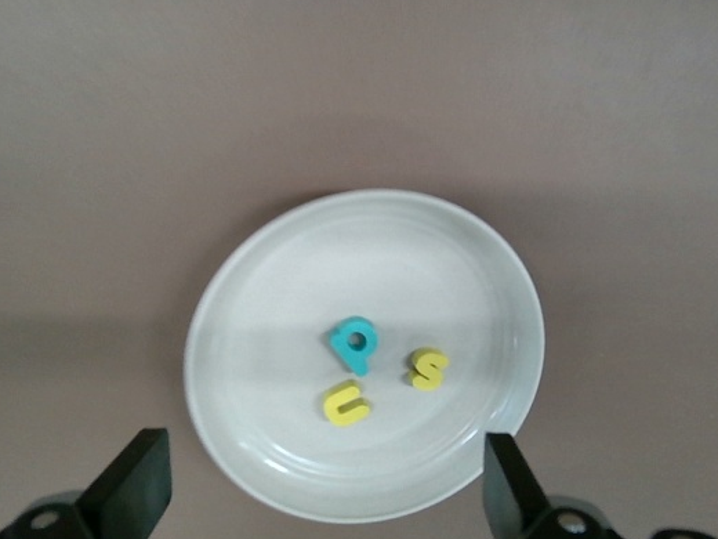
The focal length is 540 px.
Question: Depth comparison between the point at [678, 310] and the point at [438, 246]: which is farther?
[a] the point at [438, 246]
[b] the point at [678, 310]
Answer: b

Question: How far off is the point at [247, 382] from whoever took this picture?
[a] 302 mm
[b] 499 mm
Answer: a

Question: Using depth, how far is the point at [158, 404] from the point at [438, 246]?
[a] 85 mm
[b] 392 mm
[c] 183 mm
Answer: c

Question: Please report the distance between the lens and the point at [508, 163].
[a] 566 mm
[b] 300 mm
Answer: b

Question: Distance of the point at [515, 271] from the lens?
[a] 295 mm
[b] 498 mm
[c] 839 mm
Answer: a

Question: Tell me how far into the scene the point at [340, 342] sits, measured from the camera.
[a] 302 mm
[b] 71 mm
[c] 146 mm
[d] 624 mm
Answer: a

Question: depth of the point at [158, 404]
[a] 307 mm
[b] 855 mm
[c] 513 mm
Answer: a

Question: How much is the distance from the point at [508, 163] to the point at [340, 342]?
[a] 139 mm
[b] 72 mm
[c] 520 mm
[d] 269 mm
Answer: a

